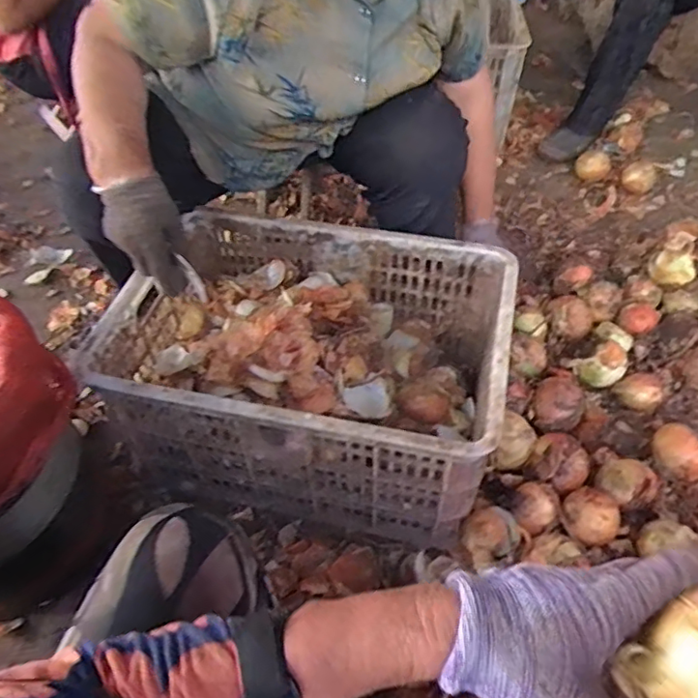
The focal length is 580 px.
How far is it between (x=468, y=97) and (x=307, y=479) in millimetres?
632

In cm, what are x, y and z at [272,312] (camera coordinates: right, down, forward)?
(-10.9, -5.2, 82.1)

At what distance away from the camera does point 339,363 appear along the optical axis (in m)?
0.841

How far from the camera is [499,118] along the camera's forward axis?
4.481 feet

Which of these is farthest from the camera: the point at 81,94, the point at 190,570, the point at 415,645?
the point at 81,94

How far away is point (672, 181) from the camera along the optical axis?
1.351 meters

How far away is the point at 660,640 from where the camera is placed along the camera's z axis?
0.904 ft

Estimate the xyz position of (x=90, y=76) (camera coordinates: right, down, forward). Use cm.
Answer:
(-31.3, -32.9, 69.8)

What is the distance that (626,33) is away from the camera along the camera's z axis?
4.166 feet

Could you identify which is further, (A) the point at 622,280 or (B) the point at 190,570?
(A) the point at 622,280

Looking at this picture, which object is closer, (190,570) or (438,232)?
(190,570)

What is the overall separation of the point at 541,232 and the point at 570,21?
107.1 cm

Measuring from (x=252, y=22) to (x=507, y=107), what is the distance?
84.3 cm

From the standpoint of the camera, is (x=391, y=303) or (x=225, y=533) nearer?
(x=225, y=533)

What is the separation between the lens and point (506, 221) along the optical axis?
1.291 m

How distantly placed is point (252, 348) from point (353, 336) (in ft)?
0.487

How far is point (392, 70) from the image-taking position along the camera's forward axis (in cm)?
79.6

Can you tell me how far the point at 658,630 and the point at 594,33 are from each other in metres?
1.784

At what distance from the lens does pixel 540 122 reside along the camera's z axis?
1582 mm

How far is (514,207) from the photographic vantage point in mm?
1319

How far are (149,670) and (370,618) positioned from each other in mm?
123

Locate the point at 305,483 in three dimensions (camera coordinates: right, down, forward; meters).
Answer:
(-0.061, 0.186, 0.796)

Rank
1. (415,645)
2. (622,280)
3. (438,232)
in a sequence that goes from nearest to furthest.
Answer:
(415,645)
(438,232)
(622,280)
